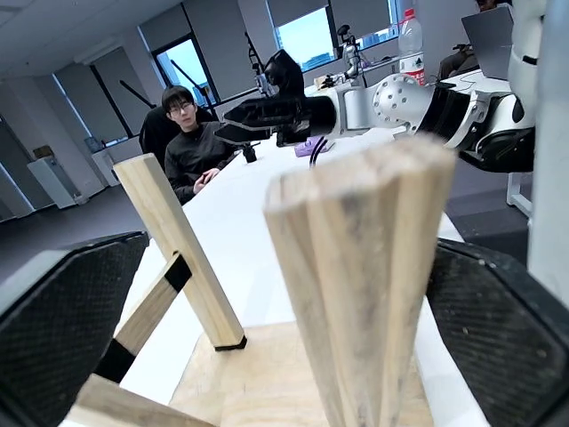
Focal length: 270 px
the surface at (348, 110) vs the surface at (326, 327), which is further away
Answer in a sentence.
Answer: Ranking the surface at (348, 110) and the surface at (326, 327) by depth, the farther comes out as the surface at (348, 110).
Which is farther away in this picture, the surface at (452, 271) or the surface at (188, 277)? Answer in a sentence.
Answer: Between the surface at (188, 277) and the surface at (452, 271), the one that lies farther from the camera is the surface at (188, 277).
What distance separates the surface at (395, 108) from the camera? Answer in a sentence.
Answer: The surface at (395, 108) is at a depth of 0.362 metres.
How far is the surface at (154, 175) from where the picture was taken? Answer in a sentence.
Answer: From the lens, the surface at (154, 175) is about 0.237 metres away.
Camera-to-surface at (263, 339) range? Answer in a sentence.
Answer: Along the camera's viewing axis, the surface at (263, 339) is 0.298 metres out.
Straight-line distance, the surface at (154, 175) to the surface at (395, 108)? Answer in a sentence.
Answer: From the surface at (154, 175) to the surface at (395, 108) it is 0.312 metres.
